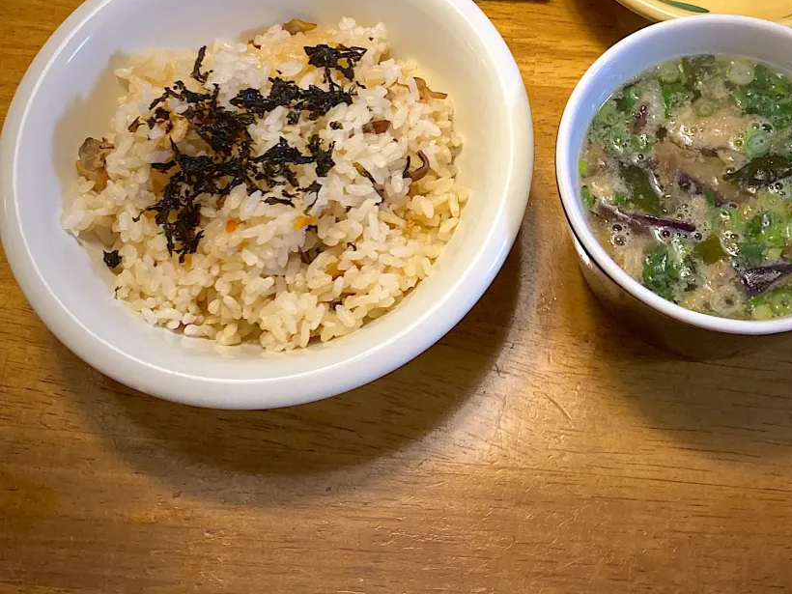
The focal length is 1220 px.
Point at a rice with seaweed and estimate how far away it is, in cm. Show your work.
Position in the image: (271, 185)
Edge pixels: (66, 226), (460, 145)
Span in pixels = √((460 - 66)² + (226 - 145)²) = 402 px
Physical span ≈ 11.8 cm
Depth = focal length × physical span / span in pixels = 1220 × 11.8 / 402 = 35.8 cm
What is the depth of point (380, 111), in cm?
36.5
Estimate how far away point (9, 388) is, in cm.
37.8
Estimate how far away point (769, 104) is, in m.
0.354
